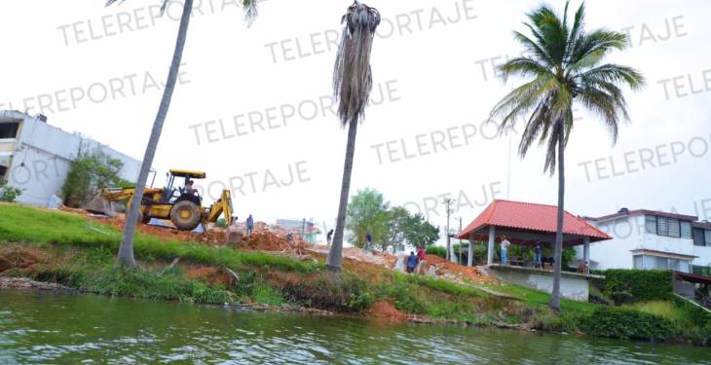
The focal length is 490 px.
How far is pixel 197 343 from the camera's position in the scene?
9180 mm

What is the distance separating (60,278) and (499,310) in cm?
1829

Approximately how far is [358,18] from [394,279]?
12.2m

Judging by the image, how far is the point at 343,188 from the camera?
2222cm

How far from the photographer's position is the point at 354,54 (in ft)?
72.7

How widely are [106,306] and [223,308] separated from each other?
14.0ft

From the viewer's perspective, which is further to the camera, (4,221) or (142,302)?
(4,221)

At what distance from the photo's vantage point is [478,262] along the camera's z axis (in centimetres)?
4575

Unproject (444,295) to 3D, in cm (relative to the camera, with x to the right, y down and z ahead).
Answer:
(417, 528, 2294)

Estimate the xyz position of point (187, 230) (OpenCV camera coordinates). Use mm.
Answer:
(-8542, 2426, 24953)

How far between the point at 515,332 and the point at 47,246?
18.4 meters

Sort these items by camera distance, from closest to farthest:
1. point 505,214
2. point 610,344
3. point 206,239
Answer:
point 610,344, point 206,239, point 505,214

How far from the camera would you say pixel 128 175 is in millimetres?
46312

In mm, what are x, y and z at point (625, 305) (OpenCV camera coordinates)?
(15876, 7208, 28828)

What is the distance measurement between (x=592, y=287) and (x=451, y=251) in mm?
23013

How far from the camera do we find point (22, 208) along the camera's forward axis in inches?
928

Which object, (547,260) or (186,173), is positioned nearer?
(186,173)

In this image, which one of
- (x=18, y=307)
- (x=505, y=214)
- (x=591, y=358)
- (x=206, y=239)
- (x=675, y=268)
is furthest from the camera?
(x=675, y=268)

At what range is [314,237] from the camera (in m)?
58.2

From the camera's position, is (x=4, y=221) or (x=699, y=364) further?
(x=4, y=221)

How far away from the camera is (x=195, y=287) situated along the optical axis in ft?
58.4

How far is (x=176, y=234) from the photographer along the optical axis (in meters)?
24.0

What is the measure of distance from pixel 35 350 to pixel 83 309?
540 cm
